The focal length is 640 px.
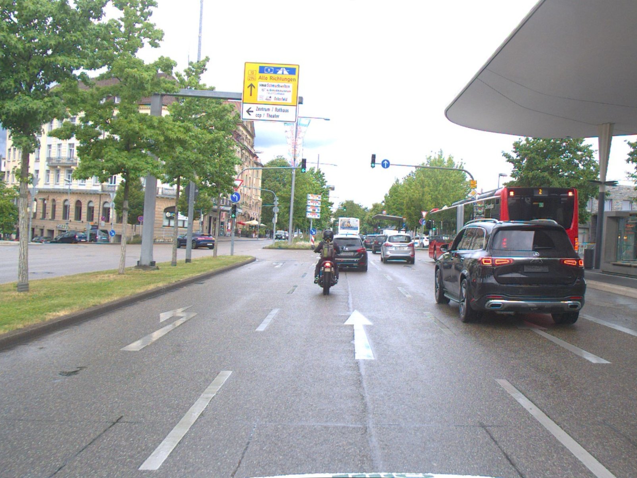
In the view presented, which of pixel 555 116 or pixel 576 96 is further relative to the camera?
pixel 555 116

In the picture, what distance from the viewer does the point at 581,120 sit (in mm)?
31012

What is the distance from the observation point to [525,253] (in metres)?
10.3

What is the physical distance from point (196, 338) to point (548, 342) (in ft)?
17.3

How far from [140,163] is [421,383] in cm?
1401

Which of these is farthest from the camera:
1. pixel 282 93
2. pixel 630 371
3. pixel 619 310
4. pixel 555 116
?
pixel 555 116

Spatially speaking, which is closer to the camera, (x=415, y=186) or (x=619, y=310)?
(x=619, y=310)

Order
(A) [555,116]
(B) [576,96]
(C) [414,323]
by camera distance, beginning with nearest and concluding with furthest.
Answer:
(C) [414,323] → (B) [576,96] → (A) [555,116]

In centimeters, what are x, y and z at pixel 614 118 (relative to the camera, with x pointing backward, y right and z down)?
(-2998, 1411, -549)

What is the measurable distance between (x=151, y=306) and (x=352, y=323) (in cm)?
454

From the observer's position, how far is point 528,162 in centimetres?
5358

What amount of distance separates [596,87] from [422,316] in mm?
16650

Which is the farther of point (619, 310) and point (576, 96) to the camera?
point (576, 96)

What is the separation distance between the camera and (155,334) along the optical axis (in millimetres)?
9714

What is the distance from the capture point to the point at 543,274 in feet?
33.7

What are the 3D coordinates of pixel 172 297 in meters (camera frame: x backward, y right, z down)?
(-15.18, -3.39, 1.31)

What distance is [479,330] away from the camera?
34.8ft

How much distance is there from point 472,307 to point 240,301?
18.5ft

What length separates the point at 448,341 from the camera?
941 cm

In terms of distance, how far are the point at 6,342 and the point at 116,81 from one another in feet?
42.7

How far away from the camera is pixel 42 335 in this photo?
9331 millimetres

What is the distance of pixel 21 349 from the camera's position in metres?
8.53

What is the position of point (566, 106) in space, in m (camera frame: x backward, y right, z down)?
(-28.18, 11.06, -5.63)
